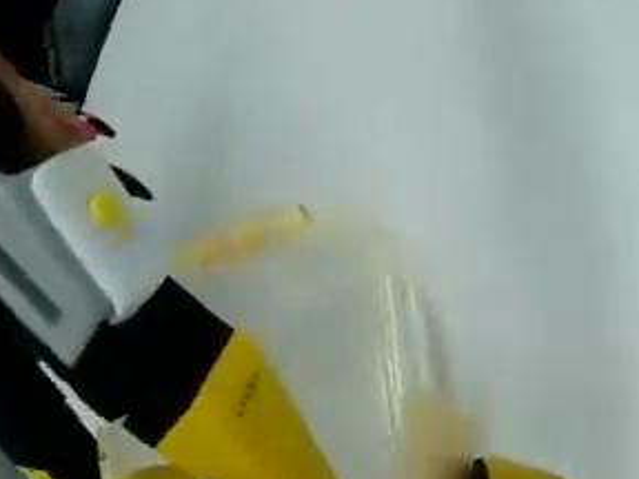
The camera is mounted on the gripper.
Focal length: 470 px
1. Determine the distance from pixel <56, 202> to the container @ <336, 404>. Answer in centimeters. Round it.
roughly 15 cm
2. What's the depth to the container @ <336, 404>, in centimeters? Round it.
roughly 19 cm
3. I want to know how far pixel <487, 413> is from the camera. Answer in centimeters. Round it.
roughly 17 cm
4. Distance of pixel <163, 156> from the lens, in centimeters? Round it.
roughly 28 cm
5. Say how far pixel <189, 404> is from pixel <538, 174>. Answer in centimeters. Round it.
roughly 17 cm
